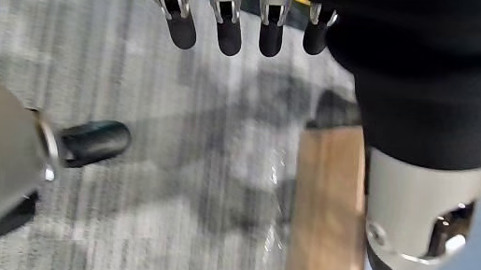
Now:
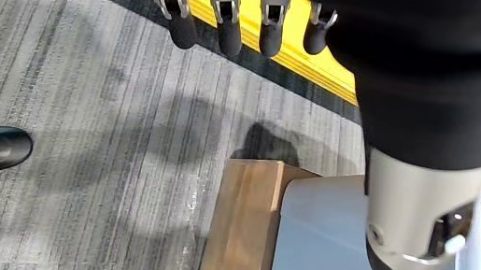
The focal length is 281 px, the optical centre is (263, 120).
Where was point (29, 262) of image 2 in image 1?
[143, 236]
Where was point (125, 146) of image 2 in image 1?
[205, 126]
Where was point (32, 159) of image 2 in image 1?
[131, 147]
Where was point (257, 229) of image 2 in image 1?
[342, 196]
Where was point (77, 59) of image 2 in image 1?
[151, 50]
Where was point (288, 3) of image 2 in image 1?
on the gripper
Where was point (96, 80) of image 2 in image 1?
[171, 68]
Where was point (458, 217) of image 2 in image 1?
on the gripper
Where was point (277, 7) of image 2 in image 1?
on the gripper
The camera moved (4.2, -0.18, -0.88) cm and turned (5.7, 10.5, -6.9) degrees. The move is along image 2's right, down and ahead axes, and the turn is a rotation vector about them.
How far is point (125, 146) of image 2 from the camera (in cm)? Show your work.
Match in image 1: (205, 126)
Lens distortion: small
Corrected for the turn = (205, 126) rotated by (-5.7, -10.5, 6.9) degrees = (146, 145)
Parallax in x = 146 − 125 = 21 px
Pixels from centre = 146 − 263 = -117 px
Depth = (focal length × move right − pixels from centre × move ahead) / parallax = (281 × 4.2 − (-117) × (-0.88)) / 21 = (1180.2 − 102.96) / 21 = 1077.24 / 21 = 51.3 cm
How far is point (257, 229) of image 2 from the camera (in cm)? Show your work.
Match in image 1: (342, 196)
Lens distortion: small
Corrected for the turn = (342, 196) rotated by (-5.7, -10.5, 6.9) degrees = (279, 230)
Parallax in x = 279 − 257 = 22 px
Pixels from centre = 279 − 263 = 16 px
Depth = (focal length × move right − pixels from centre × move ahead) / parallax = (281 × 4.2 − 16 × (-0.88)) / 22 = (1180.2 − (-14.08)) / 22 = 1194.28 / 22 = 54.3 cm
